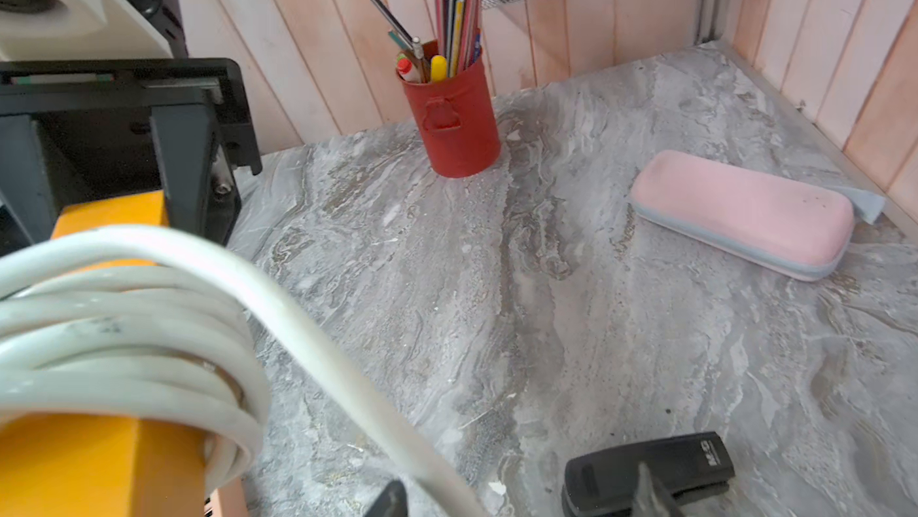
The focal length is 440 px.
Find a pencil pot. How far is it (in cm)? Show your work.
Location: (451, 106)
Edge pixels: (444, 80), (472, 174)
Apparent size = √((472 − 444)² + (174 − 80)²) = 98 px
Real size ≈ 10.5 cm
Distance from the camera = focal length × real size ÷ apparent size = 440 × 10.5 ÷ 98 = 47.1 cm
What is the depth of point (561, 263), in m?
0.417
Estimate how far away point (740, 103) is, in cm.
51.9
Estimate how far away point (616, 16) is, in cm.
63.5
